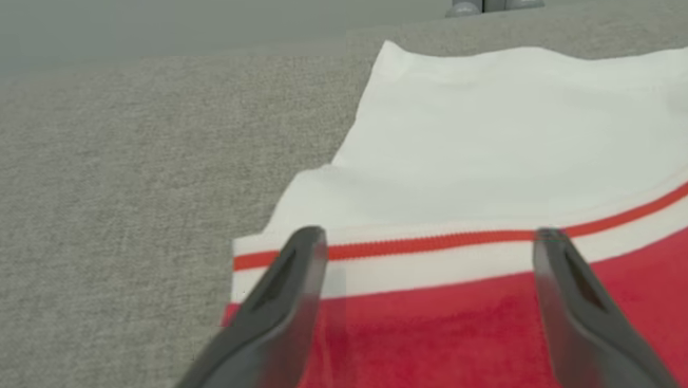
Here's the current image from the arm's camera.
[request] how far away is point (452, 114) from the camera in this shot
[reply] Approx. 17.3 cm.
[request] Tell me the distance from the camera to point (159, 107).
[reply] Approx. 21.0 cm.
[request] How much distance separates the camera from point (104, 312)?
[reply] Approx. 13.5 cm.
